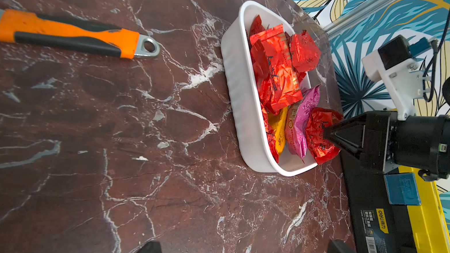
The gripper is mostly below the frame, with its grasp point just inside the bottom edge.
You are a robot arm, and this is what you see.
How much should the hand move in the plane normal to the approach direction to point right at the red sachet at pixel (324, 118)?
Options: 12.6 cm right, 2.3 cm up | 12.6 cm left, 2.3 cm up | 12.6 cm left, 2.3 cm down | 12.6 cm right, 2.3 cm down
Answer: 12.6 cm right, 2.3 cm down
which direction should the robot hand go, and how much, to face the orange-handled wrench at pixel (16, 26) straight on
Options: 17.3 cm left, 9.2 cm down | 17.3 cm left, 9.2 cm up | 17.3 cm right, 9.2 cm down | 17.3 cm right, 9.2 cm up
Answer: 17.3 cm left, 9.2 cm up
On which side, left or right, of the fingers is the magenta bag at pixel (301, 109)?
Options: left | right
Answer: right
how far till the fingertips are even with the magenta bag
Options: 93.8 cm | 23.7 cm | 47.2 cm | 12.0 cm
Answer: 23.7 cm
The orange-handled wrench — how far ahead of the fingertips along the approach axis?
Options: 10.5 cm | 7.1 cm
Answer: 10.5 cm
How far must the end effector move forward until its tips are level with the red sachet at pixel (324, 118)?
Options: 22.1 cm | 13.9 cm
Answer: 22.1 cm
